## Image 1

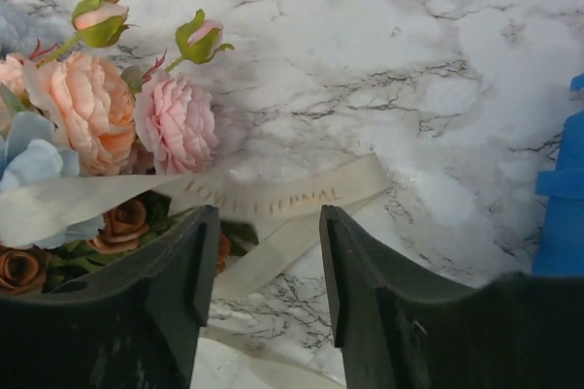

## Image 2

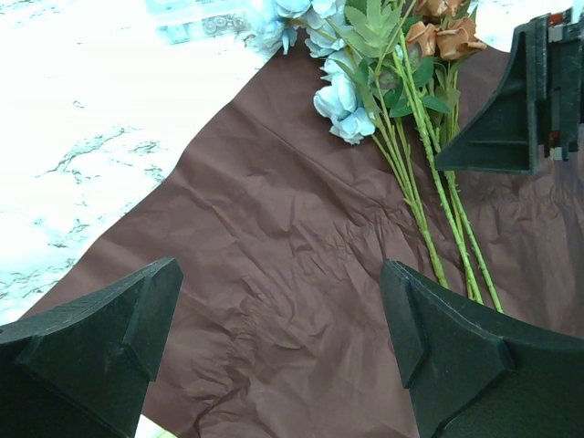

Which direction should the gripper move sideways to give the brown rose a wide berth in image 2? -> left
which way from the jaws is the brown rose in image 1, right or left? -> left
